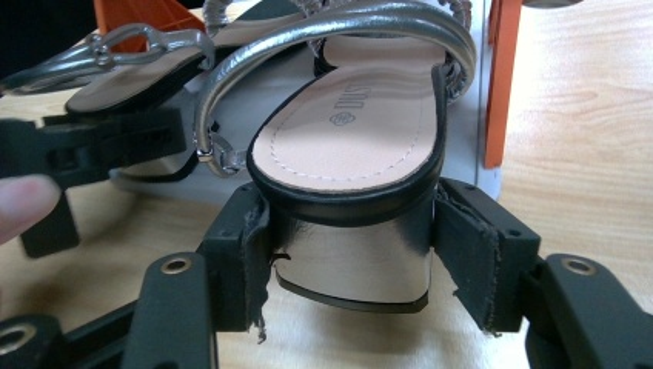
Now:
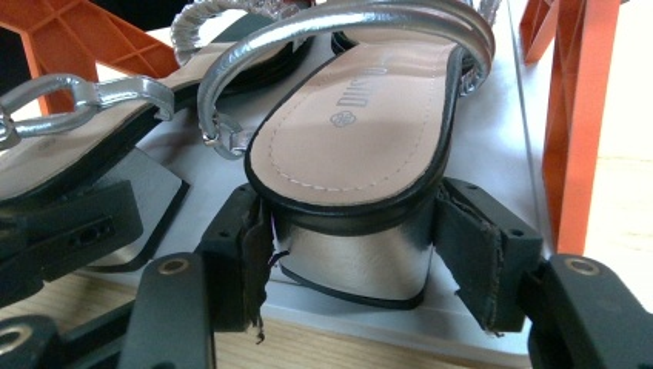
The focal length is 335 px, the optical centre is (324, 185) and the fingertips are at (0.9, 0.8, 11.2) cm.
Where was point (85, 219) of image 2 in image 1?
[153, 127]
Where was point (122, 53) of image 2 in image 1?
[165, 22]
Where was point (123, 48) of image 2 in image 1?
[166, 18]
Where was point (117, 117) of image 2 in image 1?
[172, 63]
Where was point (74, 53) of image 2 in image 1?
[130, 17]
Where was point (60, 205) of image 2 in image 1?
[140, 113]
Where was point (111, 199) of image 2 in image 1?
[168, 116]
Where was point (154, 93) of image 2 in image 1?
[204, 43]
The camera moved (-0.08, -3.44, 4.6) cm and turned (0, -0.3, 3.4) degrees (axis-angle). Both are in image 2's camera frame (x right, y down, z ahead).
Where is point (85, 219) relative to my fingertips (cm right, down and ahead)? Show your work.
In image 1: (153, 127)
Lens distortion: small
Corrected for the turn = (153, 127) rotated by (0, 0.3, -3.4) degrees = (152, 137)
Parallax in y = 137 - 219 = -82 px
Pixels from centre = 137 - 185 = -48 px
Depth = (focal length · move down - pixels from centre · move ahead) / parallax = (335 · (-3.44) - (-48) · 4.6) / (-82) = (-1152.4 - (-220.8)) / (-82) = -931.6 / (-82) = 11.4 cm
Right of the camera = (x - centre x) · depth / focal length = (85 - 324) · 11.4 / 335 = -8.1 cm
Down from the camera = (y - centre y) · depth / focal length = (219 - 185) · 11.4 / 335 = 1.2 cm
Offset = (right, down, depth) - fingertips = (-8.1, 1.2, 11.4) - (0.9, 0.8, 11.2) = (-9.0, 0.4, 0.2) cm
Between the fingers? no
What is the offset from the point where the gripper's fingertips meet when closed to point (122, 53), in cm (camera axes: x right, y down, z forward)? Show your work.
In image 1: (165, 22)
Lens distortion: small
Corrected for the turn = (165, 22) rotated by (0, 0.3, -3.4) degrees = (158, 32)
Parallax in x = 158 - 122 = 36 px
Pixels from centre = 158 - 324 = -166 px
Depth = (focal length · move right - pixels from centre · move ahead) / parallax = (335 · (-0.08) - (-166) · 4.6) / 36 = (-26.8 - (-763.6)) / 36 = 736.8 / 36 = 20.5 cm
Right of the camera ≈ -12.5 cm
Down from the camera ≈ -8.2 cm
Offset = (right, down, depth) - fingertips = (-12.5, -8.2, 20.5) - (0.9, 0.8, 11.2) = (-13.4, -9.0, 9.3) cm
Between the fingers? no
